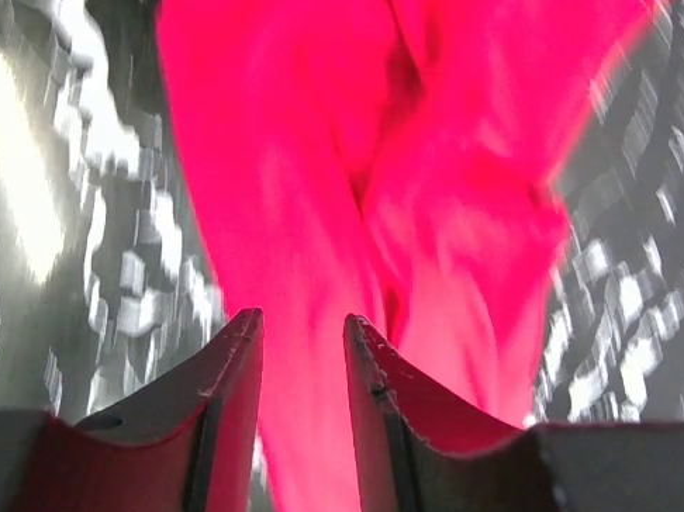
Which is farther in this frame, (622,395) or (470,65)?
(622,395)

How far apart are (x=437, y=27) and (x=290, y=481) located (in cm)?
24.4

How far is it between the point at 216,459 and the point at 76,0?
0.537 feet

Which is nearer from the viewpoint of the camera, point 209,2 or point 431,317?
point 209,2

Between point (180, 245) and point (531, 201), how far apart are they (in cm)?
16.4

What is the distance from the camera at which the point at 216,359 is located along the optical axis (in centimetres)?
10.2

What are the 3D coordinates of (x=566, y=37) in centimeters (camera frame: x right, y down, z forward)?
(9.2, -9.0, 23.0)

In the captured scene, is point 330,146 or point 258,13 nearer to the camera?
point 258,13

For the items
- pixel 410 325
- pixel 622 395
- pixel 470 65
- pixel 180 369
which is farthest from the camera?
pixel 622 395

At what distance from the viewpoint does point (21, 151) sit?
0.617ft

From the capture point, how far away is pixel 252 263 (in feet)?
0.772

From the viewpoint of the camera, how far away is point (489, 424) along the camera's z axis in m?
0.077

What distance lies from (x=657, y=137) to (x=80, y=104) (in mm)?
266

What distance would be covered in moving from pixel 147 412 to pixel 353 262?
0.173 metres

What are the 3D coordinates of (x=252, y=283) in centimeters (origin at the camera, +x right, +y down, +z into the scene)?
(-3.9, 1.2, 24.0)

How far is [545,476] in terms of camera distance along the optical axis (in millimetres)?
34

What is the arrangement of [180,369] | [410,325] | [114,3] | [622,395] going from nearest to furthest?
[180,369], [114,3], [410,325], [622,395]

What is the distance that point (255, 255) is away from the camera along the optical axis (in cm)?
23.4

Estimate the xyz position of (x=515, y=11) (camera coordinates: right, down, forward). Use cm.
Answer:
(6.8, -9.5, 21.6)

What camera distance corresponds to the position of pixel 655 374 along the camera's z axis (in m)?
0.387

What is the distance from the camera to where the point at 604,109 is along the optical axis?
261 mm

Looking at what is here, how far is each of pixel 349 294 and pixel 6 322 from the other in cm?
14.6

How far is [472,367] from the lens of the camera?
0.968 ft
